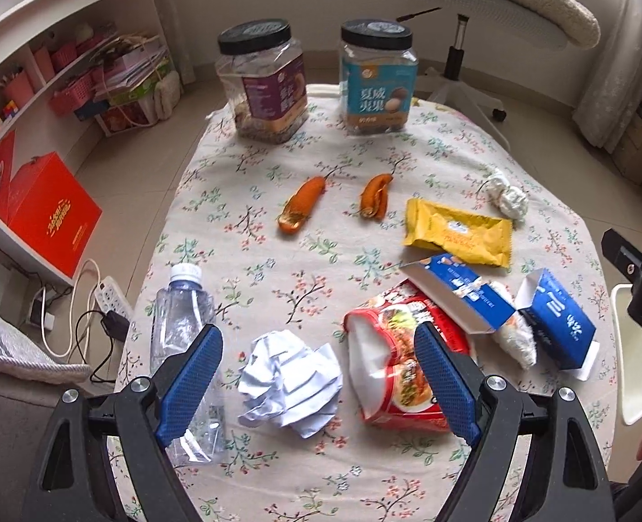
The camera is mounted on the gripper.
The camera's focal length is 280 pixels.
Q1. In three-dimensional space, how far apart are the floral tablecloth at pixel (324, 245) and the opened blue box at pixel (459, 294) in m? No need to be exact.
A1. 0.14 meters

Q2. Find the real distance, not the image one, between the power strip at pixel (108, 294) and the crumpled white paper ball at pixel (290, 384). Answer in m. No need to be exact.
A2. 0.59 meters

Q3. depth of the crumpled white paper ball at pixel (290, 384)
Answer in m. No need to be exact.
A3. 0.19 meters

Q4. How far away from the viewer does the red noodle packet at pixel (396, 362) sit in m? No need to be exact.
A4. 0.17 meters

